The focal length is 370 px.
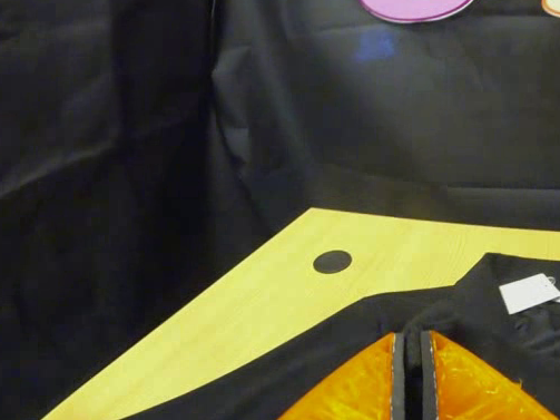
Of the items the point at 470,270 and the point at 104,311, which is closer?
the point at 470,270

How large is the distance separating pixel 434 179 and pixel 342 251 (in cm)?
29.1

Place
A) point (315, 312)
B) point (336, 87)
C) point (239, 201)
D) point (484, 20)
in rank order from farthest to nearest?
1. point (239, 201)
2. point (336, 87)
3. point (484, 20)
4. point (315, 312)

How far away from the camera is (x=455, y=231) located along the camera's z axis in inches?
18.36

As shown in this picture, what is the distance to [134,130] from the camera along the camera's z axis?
70.4 centimetres

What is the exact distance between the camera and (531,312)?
27.6cm

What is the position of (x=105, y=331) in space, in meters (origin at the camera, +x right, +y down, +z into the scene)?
(-0.404, 0.281, 0.684)

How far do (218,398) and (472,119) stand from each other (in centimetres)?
59.7

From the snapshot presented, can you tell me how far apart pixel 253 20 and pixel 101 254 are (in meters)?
0.625

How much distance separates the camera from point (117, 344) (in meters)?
0.704

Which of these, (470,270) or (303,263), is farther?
(303,263)

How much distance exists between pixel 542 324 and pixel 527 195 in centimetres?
38.8

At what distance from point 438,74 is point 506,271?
0.408 m

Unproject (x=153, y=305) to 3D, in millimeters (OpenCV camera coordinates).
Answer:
(-305, 236, 778)

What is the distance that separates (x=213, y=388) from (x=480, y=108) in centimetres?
60.1

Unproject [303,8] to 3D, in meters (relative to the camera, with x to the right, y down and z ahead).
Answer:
(0.014, -0.458, 0.645)

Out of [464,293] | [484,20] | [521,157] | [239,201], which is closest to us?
[464,293]

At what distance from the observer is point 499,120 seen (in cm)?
51.9

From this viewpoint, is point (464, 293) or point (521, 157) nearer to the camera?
point (464, 293)

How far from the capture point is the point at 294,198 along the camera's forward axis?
0.845 metres

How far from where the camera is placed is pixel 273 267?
0.495m

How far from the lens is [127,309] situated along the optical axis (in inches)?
28.70

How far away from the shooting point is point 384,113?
648 mm
